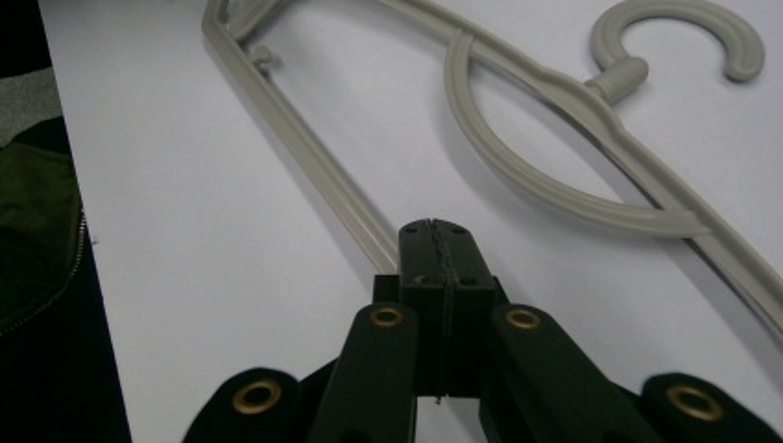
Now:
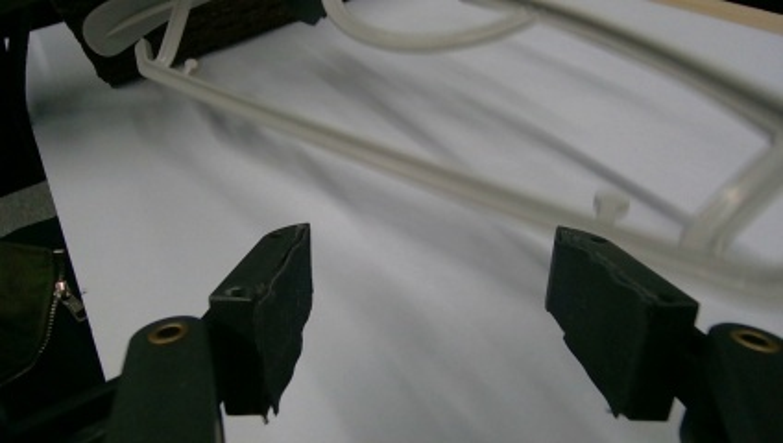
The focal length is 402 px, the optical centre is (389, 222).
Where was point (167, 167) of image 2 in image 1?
[201, 80]
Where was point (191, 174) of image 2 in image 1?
[232, 95]
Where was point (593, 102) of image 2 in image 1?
out of view
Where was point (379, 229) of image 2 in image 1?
[497, 215]
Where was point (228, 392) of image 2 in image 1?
on the gripper
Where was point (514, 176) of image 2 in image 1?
[714, 150]
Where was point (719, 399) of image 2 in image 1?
on the gripper
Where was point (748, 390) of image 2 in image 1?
on the gripper
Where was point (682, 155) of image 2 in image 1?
out of view
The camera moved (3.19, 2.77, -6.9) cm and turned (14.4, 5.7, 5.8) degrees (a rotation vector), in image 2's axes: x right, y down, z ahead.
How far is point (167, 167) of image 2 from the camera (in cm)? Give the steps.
In image 1: (201, 80)
Lens distortion: small
With the camera's turn undone = (201, 80) rotated by (-14.4, -5.7, -5.8) degrees = (152, 203)
Parallax in y = 203 - 167 = 36 px
Pixels from centre = 203 - 222 = -19 px
Depth = (focal length * move down - pixels from centre * move ahead) / parallax = (402 * 2.77 - (-19) * (-6.9)) / 36 = (1113.54 - 131.1) / 36 = 982.44 / 36 = 27.3 cm
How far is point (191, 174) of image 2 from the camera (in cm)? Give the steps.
In image 1: (232, 95)
Lens distortion: small
With the camera's turn undone = (232, 95) rotated by (-14.4, -5.7, -5.8) degrees = (184, 215)
Parallax in y = 215 - 174 = 41 px
Pixels from centre = 215 - 222 = -7 px
Depth = (focal length * move down - pixels from centre * move ahead) / parallax = (402 * 2.77 - (-7) * (-6.9)) / 41 = (1113.54 - 48.3) / 41 = 1065.24 / 41 = 26.0 cm
